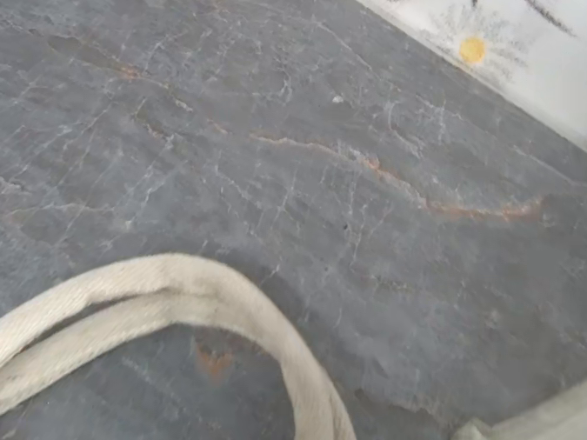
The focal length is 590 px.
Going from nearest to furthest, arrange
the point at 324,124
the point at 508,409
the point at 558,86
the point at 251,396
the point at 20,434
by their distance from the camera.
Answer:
1. the point at 20,434
2. the point at 251,396
3. the point at 508,409
4. the point at 324,124
5. the point at 558,86

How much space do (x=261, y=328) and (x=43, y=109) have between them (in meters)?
0.180

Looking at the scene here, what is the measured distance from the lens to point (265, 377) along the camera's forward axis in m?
0.279

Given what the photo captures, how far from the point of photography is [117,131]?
338 mm

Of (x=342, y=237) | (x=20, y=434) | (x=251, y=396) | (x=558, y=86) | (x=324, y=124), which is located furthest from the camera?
(x=558, y=86)

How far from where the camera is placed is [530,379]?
30.6 cm

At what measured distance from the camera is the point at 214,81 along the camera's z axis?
37.7 centimetres

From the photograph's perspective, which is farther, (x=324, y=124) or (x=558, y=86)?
(x=558, y=86)

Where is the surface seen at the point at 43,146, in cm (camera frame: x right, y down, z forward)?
(-14.1, -3.9, 32.2)

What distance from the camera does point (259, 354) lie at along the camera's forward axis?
0.284 metres

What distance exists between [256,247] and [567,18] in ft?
0.828

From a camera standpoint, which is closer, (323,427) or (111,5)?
(323,427)

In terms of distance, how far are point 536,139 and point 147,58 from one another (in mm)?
266

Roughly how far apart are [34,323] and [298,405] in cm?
11.8

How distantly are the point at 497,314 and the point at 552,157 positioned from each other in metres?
0.131

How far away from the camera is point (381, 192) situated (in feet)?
1.159

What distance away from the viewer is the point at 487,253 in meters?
0.344

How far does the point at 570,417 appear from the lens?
0.289 m

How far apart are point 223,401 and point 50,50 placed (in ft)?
0.770

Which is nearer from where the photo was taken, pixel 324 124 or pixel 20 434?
pixel 20 434

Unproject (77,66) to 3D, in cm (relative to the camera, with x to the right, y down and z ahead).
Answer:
(-13.7, -9.2, 36.0)

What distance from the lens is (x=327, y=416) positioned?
26.4cm

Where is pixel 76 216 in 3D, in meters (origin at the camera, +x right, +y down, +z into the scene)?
(-0.114, -0.002, 0.303)
